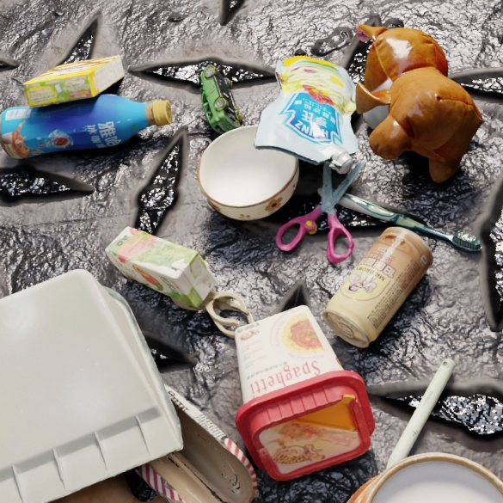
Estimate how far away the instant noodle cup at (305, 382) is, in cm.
72.8
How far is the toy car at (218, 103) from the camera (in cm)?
96.8
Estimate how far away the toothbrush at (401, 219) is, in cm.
84.0
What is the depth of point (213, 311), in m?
0.82
